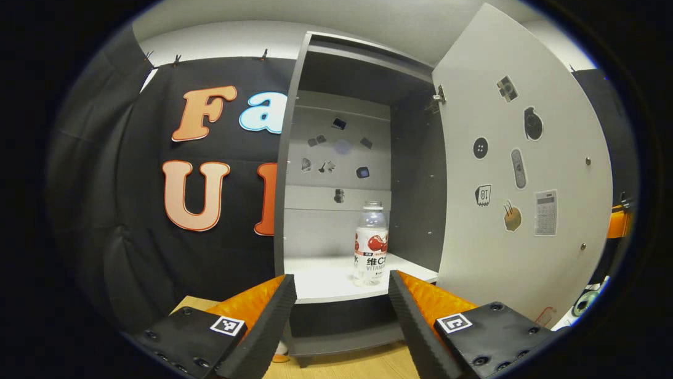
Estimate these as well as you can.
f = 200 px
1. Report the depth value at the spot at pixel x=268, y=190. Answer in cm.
Roughly 69.2 cm
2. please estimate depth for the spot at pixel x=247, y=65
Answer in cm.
Roughly 75.1 cm
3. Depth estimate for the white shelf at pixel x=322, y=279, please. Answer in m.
Roughly 0.391 m
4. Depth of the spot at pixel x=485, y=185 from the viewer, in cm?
Roughly 29.0 cm
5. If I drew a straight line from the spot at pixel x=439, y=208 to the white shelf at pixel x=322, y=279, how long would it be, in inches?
Roughly 12.8 in
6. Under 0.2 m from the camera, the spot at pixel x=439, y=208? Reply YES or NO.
NO
